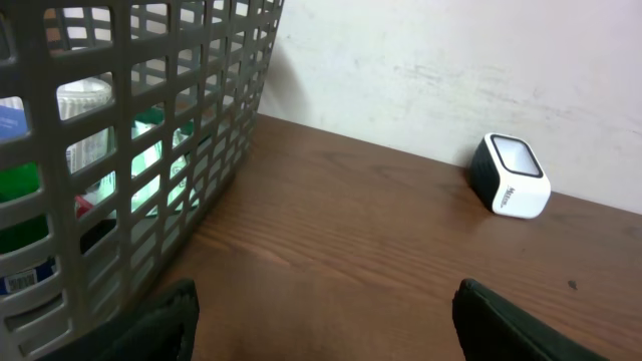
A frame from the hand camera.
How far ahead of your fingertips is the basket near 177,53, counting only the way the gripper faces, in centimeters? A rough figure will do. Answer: 10cm.
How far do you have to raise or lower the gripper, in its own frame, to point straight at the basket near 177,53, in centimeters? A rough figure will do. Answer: Up 6cm.
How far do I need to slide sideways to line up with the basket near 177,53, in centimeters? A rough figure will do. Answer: Left 7cm.
